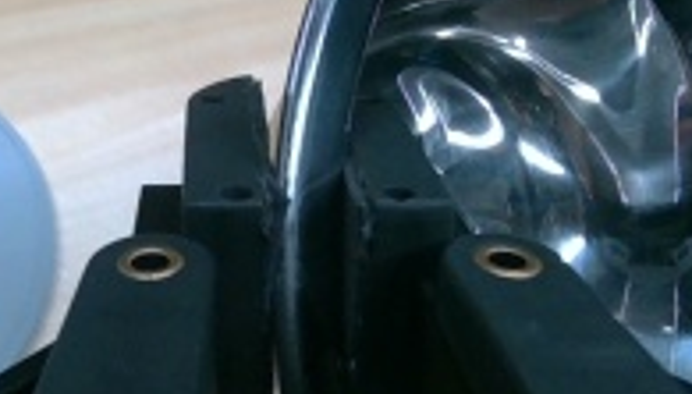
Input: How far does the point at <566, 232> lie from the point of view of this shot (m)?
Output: ~0.183 meters.
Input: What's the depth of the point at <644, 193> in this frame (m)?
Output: ~0.188 meters.
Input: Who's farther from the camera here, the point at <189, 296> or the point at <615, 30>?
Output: The point at <615, 30>.
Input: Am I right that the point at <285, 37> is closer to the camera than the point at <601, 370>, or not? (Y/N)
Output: N.
